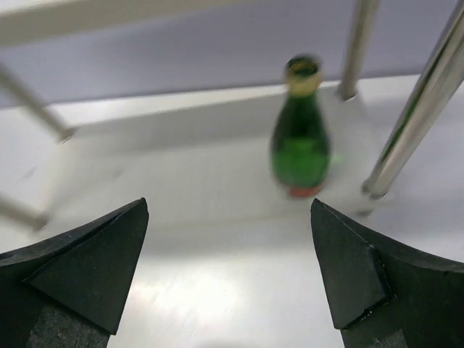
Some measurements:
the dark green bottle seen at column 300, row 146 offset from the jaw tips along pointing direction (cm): 11
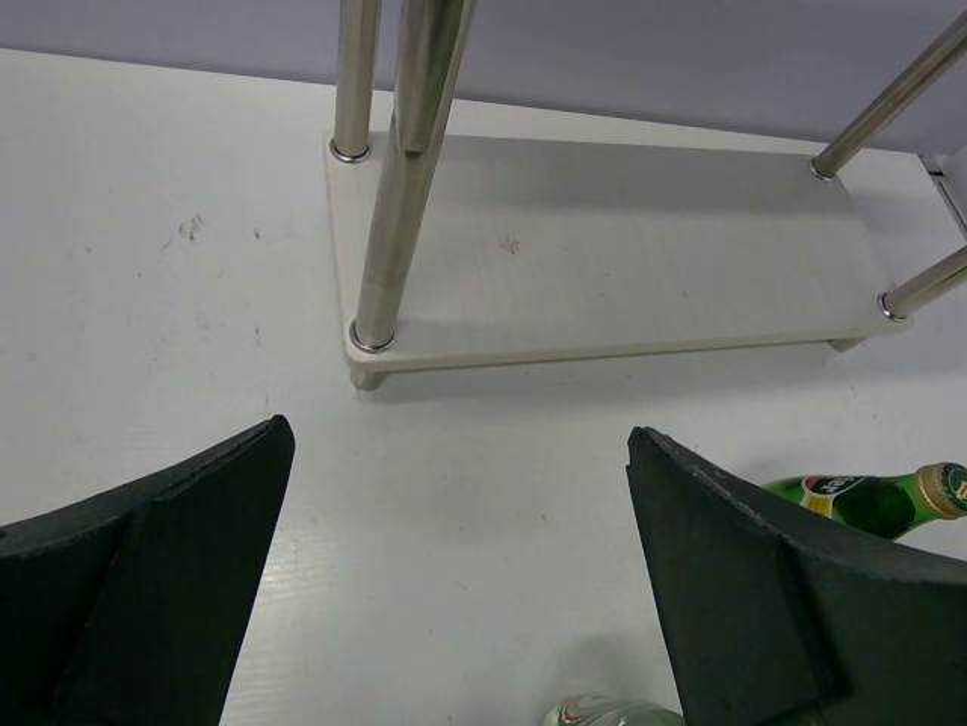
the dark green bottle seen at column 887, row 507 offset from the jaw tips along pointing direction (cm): 7
